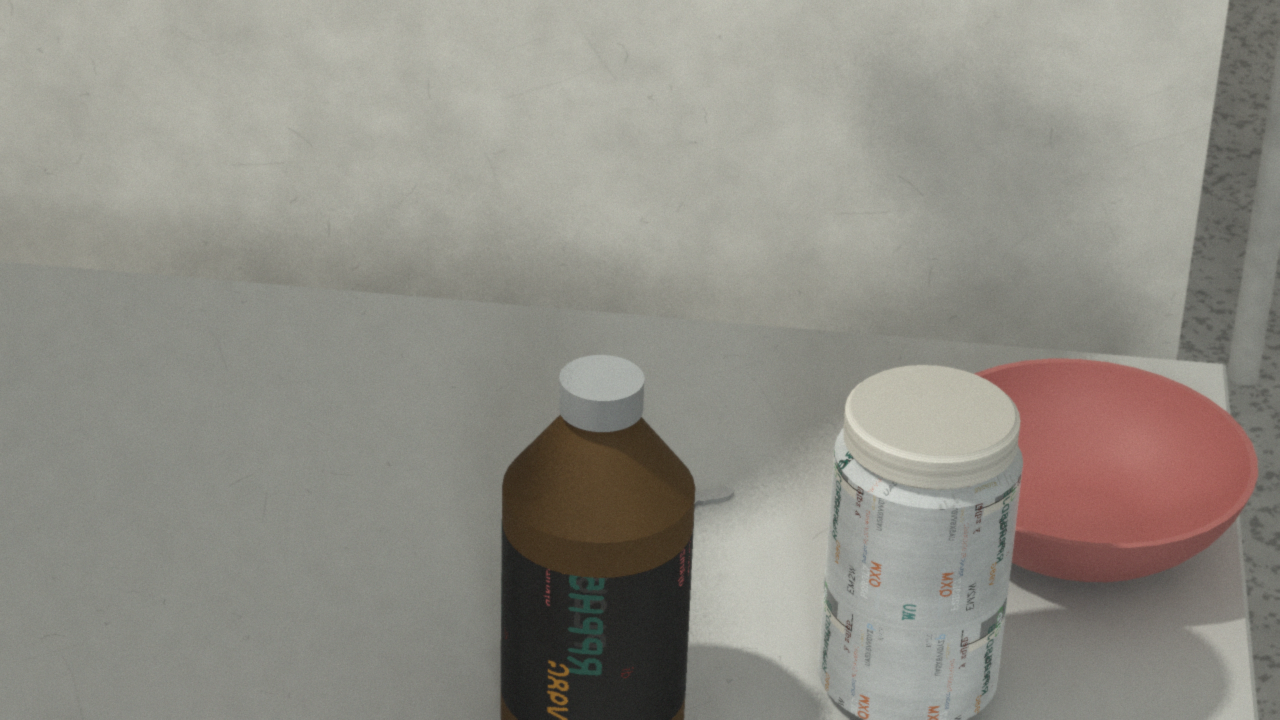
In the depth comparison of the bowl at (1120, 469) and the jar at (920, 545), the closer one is the jar.
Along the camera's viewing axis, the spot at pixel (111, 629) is 120.7 centimetres out.
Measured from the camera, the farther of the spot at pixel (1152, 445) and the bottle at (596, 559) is the spot at pixel (1152, 445).
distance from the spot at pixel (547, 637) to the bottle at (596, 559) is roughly 4.2 centimetres
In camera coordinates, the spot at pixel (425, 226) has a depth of 174.7 centimetres.
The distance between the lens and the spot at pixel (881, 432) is 111.0 centimetres.
